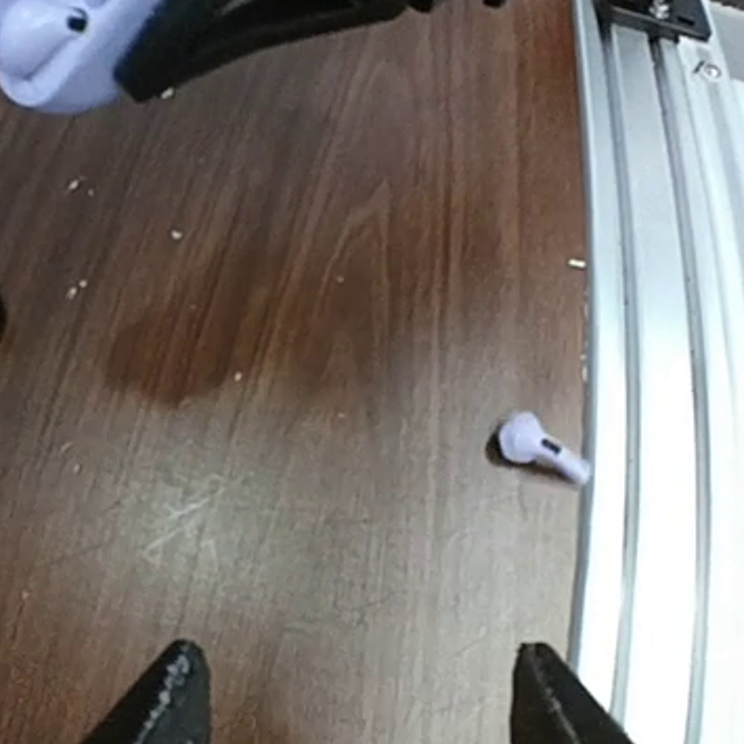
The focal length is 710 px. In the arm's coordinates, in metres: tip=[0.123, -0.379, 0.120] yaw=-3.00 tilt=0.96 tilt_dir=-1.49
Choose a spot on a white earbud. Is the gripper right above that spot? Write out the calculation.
White earbud: pixel (524, 439)
Where the gripper would land: (327, 683)
Error right in the picture ≈ 0.064 m
Error up in the picture ≈ 0.078 m
Picture right, in the arm's axes = (cos(yaw), sin(yaw)) = (cos(-3.00), sin(-3.00)) = (-0.990, -0.141)
Picture up, in the arm's axes = (-sin(yaw), cos(yaw)) = (0.141, -0.990)
Move = error right · picture right + error up · picture up = 0.064 · (-0.990, -0.141) + 0.078 · (0.141, -0.990) = (-0.052, -0.086) m
Goal = tip + move = (0.123, -0.379) + (-0.052, -0.086) = (0.071, -0.465) m
Distance to move = √((-0.052)² + (-0.086)²) = 0.100 m
Lined up (within 0.02 m)? 0.100 ≥ 0.02, so no
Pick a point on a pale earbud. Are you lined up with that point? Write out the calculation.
Pale earbud: pixel (38, 28)
Where the gripper would land: (327, 683)
Error right in the picture ≈ -0.064 m
Error up in the picture ≈ 0.106 m
Picture right, in the arm's axes = (cos(yaw), sin(yaw)) = (cos(-3.00), sin(-3.00)) = (-0.990, -0.141)
Picture up, in the arm's axes = (-sin(yaw), cos(yaw)) = (0.141, -0.990)
Move = error right · picture right + error up · picture up = -0.064 · (-0.990, -0.141) + 0.106 · (0.141, -0.990) = (0.078, -0.096) m
Goal = tip + move = (0.123, -0.379) + (0.078, -0.096) = (0.201, -0.475) m
Distance to move = √(0.078² + (-0.096)²) = 0.124 m
Lined up (within 0.02 m)? 0.124 ≥ 0.02, so no
